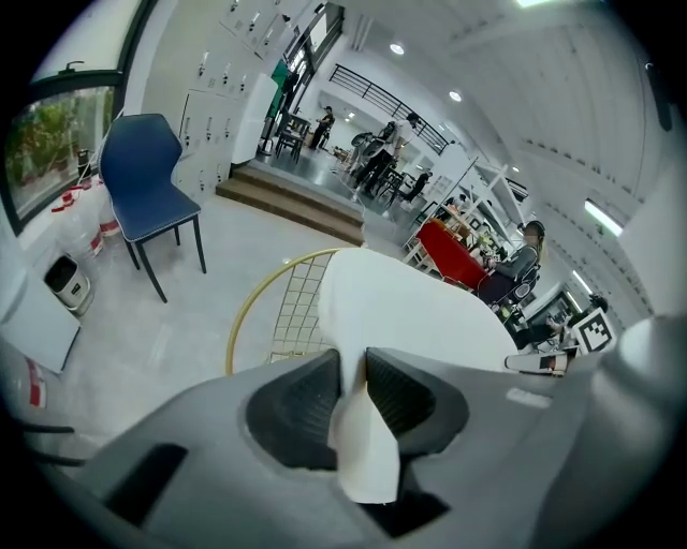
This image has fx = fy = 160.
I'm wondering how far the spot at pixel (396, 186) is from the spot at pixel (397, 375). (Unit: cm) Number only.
417
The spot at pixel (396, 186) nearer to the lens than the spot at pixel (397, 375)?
Nope
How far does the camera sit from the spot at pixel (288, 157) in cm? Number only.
246
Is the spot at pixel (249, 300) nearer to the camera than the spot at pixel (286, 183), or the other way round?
spot at pixel (249, 300)
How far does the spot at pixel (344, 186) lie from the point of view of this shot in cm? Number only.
263
